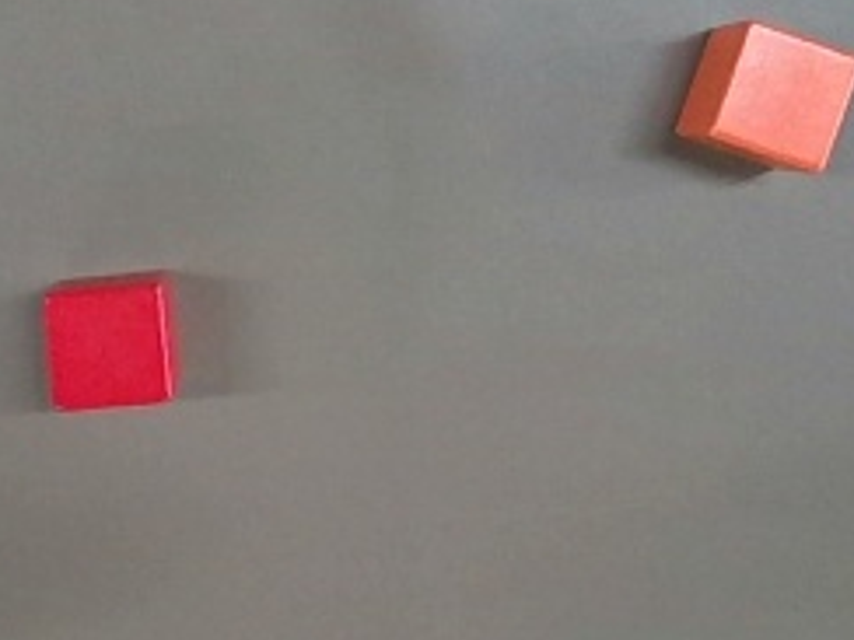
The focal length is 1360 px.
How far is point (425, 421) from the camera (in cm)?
59.4
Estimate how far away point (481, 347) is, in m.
0.591
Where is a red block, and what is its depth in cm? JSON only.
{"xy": [113, 337], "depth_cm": 54.4}
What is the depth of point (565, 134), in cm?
58.2
